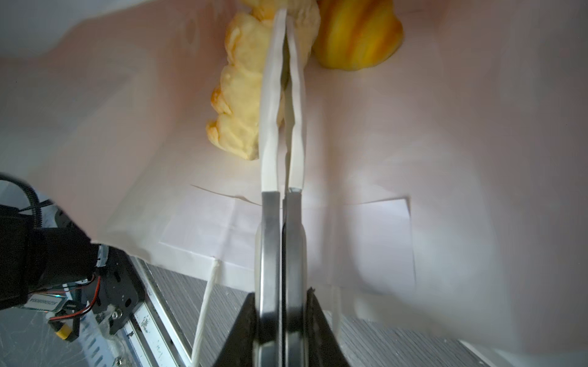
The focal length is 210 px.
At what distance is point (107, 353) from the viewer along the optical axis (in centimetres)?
23.7

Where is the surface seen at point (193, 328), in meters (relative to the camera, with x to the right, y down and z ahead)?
(-0.113, 0.152, 0.222)

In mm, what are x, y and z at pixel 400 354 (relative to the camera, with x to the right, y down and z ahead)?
(87, 132, 175)

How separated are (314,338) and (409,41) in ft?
0.79

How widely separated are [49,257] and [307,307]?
294mm

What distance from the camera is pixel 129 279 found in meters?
0.24

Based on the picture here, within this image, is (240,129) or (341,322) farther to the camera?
(341,322)

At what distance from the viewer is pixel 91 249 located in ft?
0.78

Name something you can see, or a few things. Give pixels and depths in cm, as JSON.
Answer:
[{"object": "pale roll", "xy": [242, 104], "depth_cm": 12.7}]

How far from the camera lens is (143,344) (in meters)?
0.23

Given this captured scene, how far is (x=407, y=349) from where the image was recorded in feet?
0.57

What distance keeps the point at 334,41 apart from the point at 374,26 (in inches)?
1.31

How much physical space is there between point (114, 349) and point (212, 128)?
29.6 centimetres

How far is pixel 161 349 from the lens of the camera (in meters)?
0.23

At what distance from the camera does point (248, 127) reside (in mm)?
132

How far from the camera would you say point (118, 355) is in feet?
0.76

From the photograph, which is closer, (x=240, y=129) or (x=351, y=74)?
(x=240, y=129)

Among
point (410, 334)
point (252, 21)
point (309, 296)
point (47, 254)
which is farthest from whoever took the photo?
point (47, 254)
